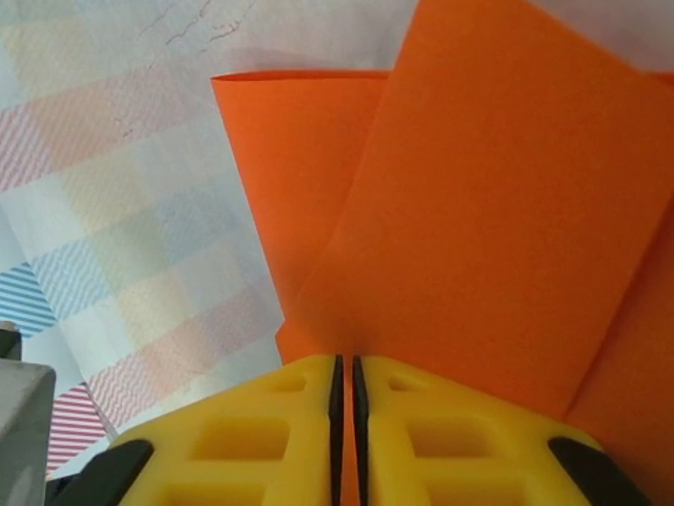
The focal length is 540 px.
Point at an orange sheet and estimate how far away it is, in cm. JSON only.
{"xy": [525, 159], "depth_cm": 5.4}
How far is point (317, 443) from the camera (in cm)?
6.2
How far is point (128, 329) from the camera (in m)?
0.274
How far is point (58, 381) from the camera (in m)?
0.650
